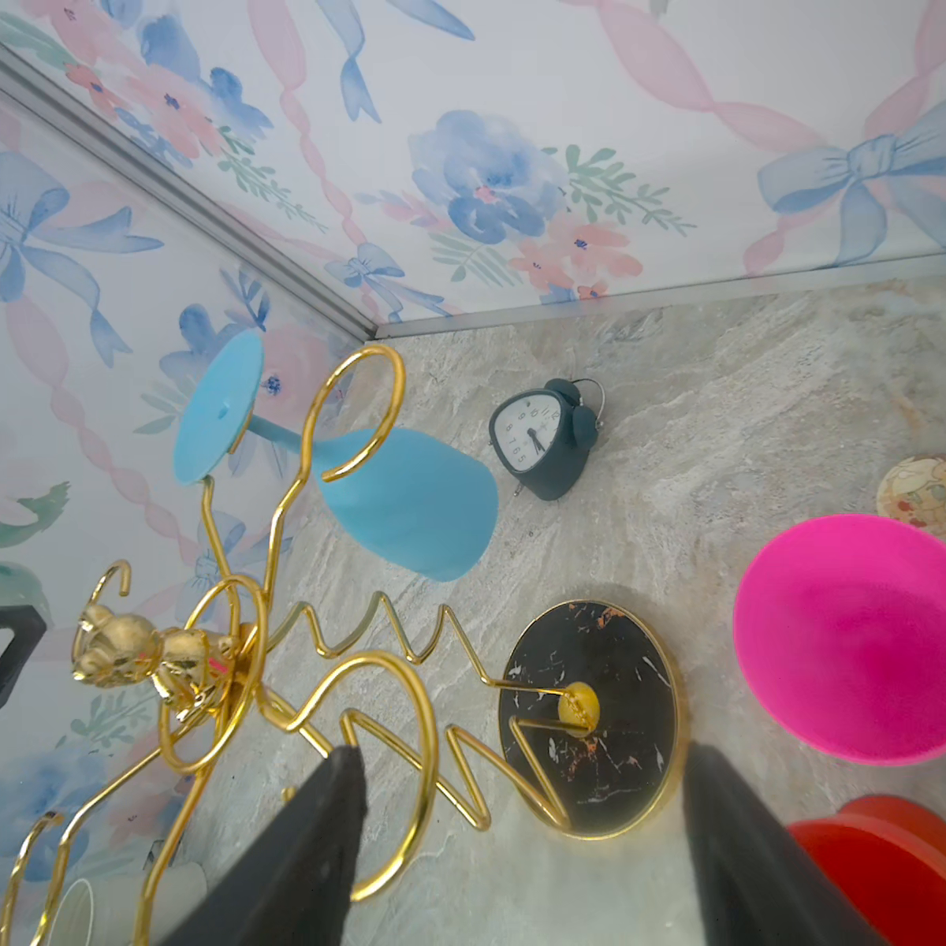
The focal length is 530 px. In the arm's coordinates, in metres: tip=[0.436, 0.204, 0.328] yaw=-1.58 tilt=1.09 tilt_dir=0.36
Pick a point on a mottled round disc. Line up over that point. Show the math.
Mottled round disc: at (939, 499)
Spot straight below the gripper: (807, 778)
Error right in the image ~ 0.110 m
Error up in the image ~ 0.138 m
Image right, in the arm's axes = (cos(yaw), sin(yaw)) = (cos(-1.58), sin(-1.58)) = (-0.009, -1.000)
Image up, in the arm's axes = (-sin(yaw), cos(yaw)) = (1.000, -0.009)
Move = error right * image right + error up * image up = 0.110 * (-0.009, -1.000) + 0.138 * (1.000, -0.009) = (0.137, -0.111) m
New position = tip + move = (0.436, 0.204) + (0.137, -0.111) = (0.573, 0.093) m
Distance to move = sqrt(0.137**2 + (-0.111)**2) = 0.176 m
Lined up already (within 0.02 m)? 0.176 >= 0.02, so no
